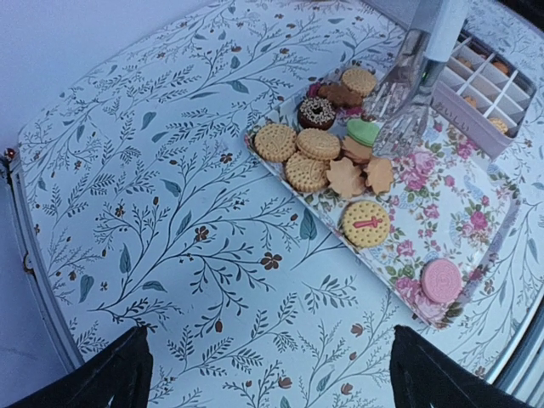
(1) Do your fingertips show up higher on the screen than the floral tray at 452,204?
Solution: No.
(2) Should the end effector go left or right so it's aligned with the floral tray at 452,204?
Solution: Right for the floral tray at 452,204.
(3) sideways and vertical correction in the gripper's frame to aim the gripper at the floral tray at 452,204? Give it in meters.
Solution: You'd move 0.201 m to the right and 0.036 m down.
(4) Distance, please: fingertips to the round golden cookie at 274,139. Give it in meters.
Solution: The round golden cookie at 274,139 is 0.246 m away.
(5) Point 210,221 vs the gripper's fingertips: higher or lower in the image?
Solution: In the image, point 210,221 appears higher than the gripper's fingertips.
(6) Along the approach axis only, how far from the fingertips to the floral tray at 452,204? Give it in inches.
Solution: 7.3 in in the pointing direction.
